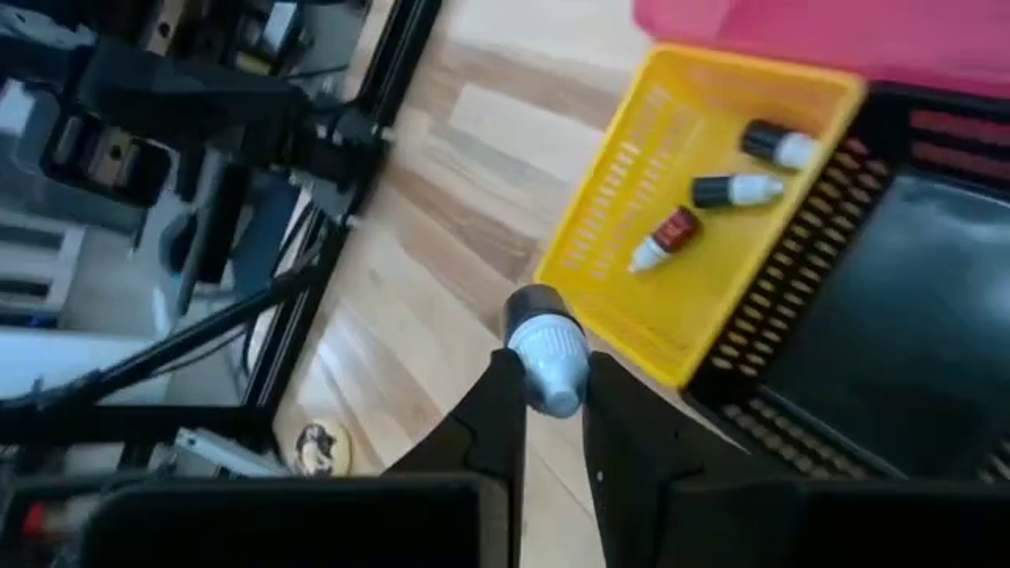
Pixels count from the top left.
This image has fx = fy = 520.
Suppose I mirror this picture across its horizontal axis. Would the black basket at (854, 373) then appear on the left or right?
Right.
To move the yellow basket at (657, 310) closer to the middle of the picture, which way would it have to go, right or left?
Left.
